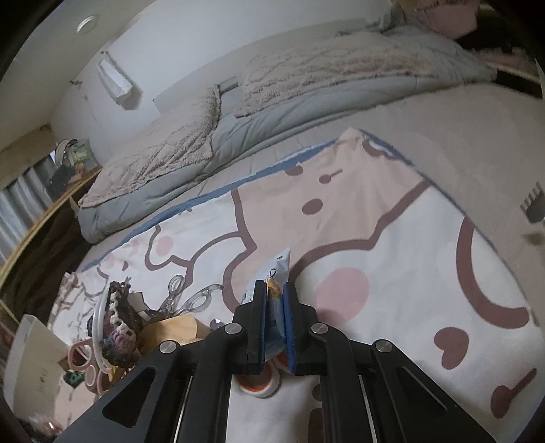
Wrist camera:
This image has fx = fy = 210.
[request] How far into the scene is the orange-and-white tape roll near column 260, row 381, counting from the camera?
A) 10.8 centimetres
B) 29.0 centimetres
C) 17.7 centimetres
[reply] A
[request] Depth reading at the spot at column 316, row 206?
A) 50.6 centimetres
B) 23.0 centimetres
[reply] B
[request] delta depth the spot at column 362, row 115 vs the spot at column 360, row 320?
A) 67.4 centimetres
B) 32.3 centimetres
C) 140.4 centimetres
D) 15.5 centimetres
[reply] B
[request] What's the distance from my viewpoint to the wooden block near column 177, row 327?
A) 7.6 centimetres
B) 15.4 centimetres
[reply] B
